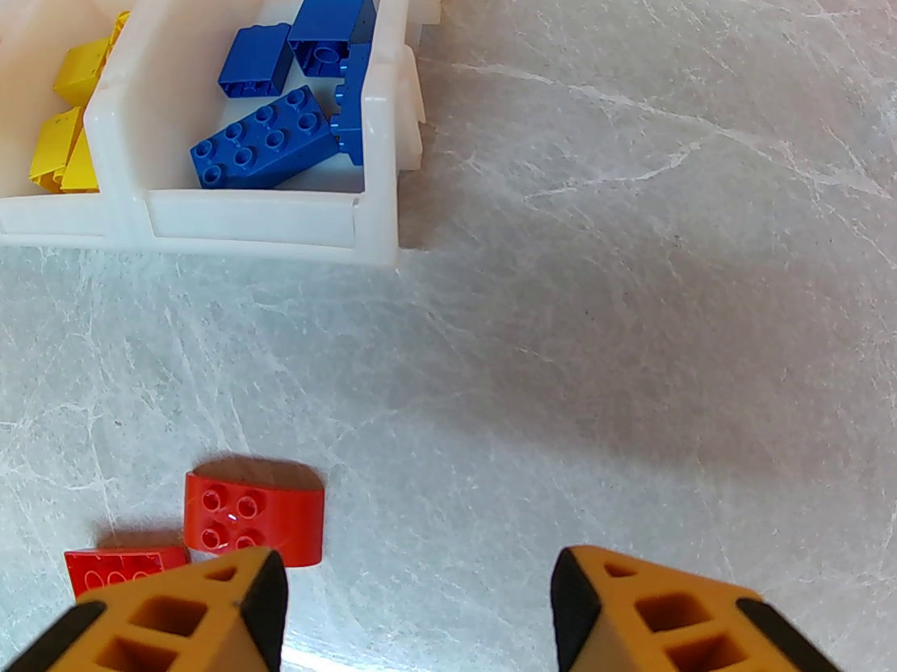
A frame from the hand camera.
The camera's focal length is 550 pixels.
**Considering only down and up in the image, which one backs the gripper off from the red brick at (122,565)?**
up

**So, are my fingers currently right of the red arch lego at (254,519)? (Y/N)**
Y

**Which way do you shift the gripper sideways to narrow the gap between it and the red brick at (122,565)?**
left

